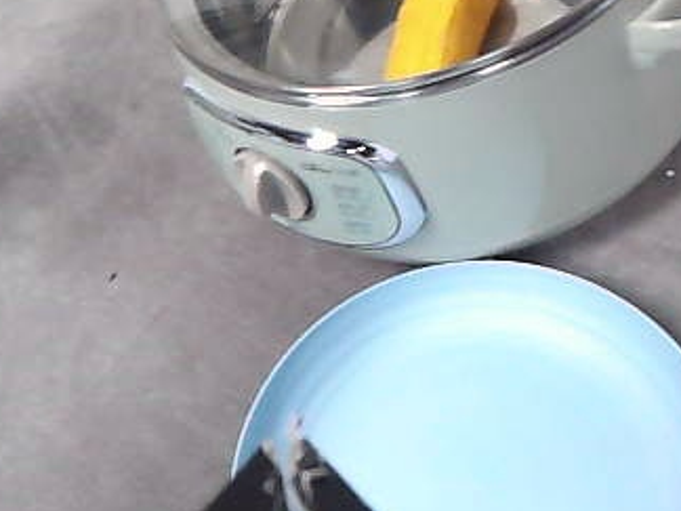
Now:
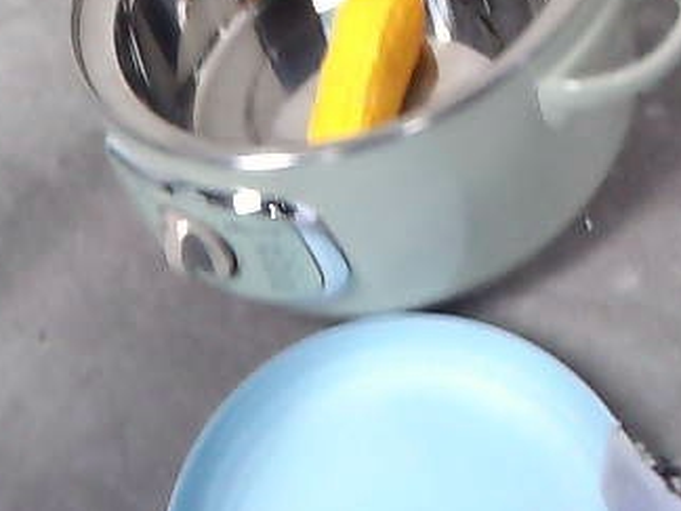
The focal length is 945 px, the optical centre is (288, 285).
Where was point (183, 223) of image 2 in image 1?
[259, 163]
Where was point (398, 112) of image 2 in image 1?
[477, 54]
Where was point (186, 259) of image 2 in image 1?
[262, 199]
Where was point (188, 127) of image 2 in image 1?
[263, 67]
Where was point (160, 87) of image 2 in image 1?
[236, 28]
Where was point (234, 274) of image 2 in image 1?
[308, 216]
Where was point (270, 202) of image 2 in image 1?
[346, 143]
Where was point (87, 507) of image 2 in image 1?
[157, 443]
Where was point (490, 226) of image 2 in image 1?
[571, 169]
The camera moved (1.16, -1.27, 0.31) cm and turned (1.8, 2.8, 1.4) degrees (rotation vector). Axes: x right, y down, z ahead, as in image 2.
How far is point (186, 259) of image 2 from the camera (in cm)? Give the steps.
Same point in image 1: (262, 199)
Lens distortion: small
Corrected for the turn = (262, 199) rotated by (-1.8, -2.8, -1.4) degrees = (214, 230)
Shift in y = 230 - 259 = -29 px
Pixels from centre = 230 - 285 = -55 px
Depth = (focal length × move down - pixels from centre × move ahead) / shift = (945 × (-1.27) - (-55) × 0.31) / (-29) = (-1200.15 - (-17.05)) / (-29) = -1183.1 / (-29) = 40.8 cm
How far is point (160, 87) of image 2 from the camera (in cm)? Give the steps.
Same point in image 1: (236, 28)
Lens distortion: small
Corrected for the turn = (236, 28) rotated by (-1.8, -2.8, -1.4) degrees = (184, 61)
Shift in y = 61 - 87 = -26 px
Pixels from centre = 61 - 285 = -224 px
Depth = (focal length × move down - pixels from centre × move ahead) / shift = (945 × (-1.27) - (-224) × 0.31) / (-26) = (-1200.15 - (-69.44)) / (-26) = -1130.71 / (-26) = 43.5 cm
